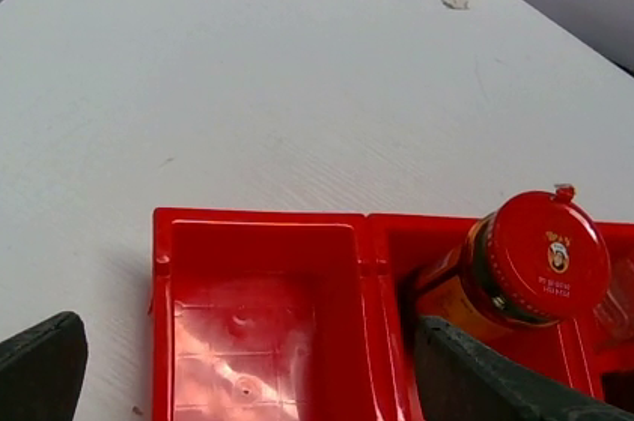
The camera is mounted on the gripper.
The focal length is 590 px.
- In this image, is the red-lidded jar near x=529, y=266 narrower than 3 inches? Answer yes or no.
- Yes
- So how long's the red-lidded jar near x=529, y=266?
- 4.3 inches.
